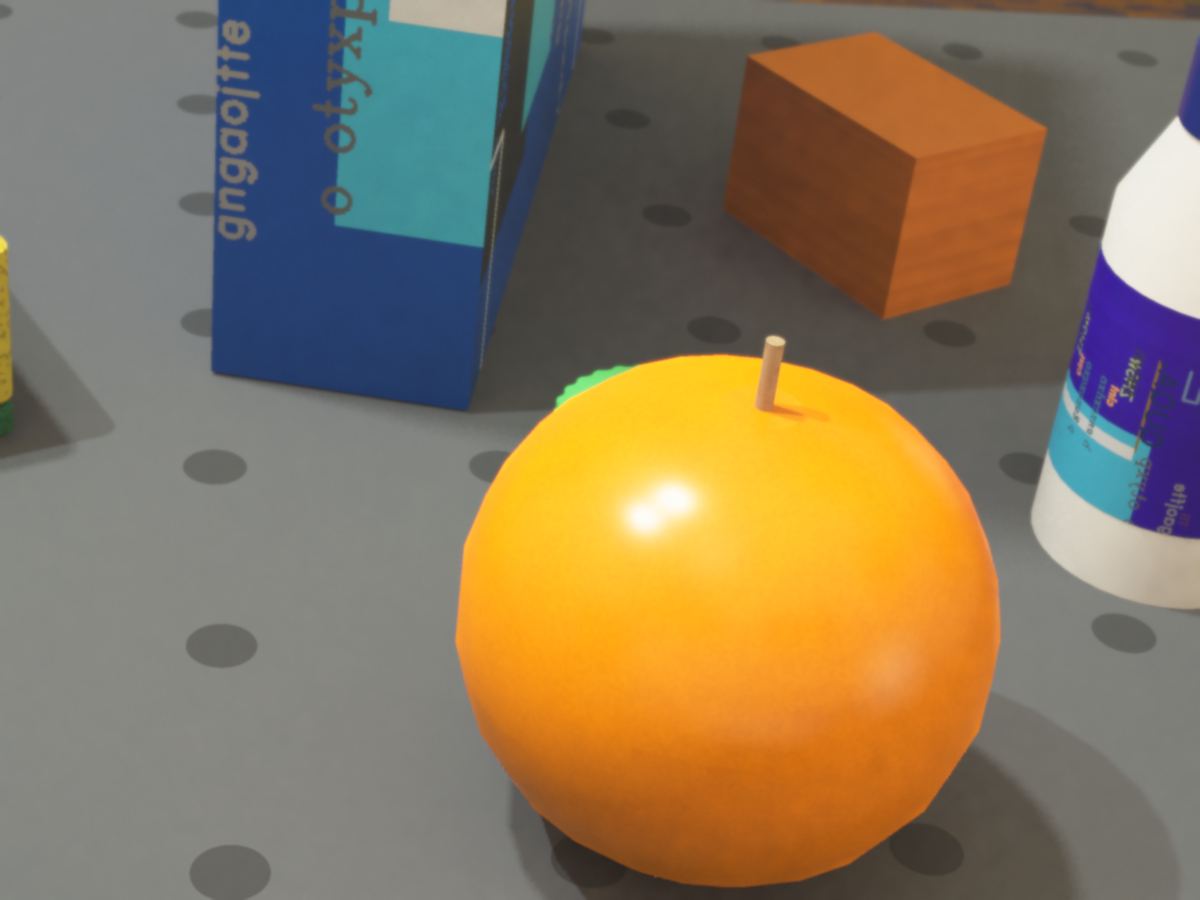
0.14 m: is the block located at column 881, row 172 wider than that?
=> Nope.
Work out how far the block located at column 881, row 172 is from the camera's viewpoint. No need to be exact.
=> Approximately 0.46 m.
